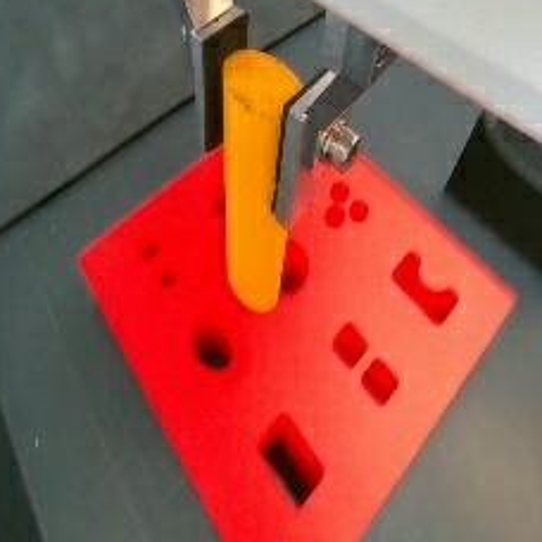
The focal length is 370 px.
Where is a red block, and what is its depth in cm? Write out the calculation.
Location: (300, 419)
Endpoints: (174, 448), (403, 194)
Size in pixels = √((403 − 174)² + (448 − 194)²) = 342 px
Physical size ≈ 23.0 cm
Depth = focal length × physical size / size in pixels = 370 × 23.0 / 342 = 24.9 cm
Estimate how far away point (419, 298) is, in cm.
27.9
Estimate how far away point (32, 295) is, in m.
0.330
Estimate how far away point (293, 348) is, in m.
0.250
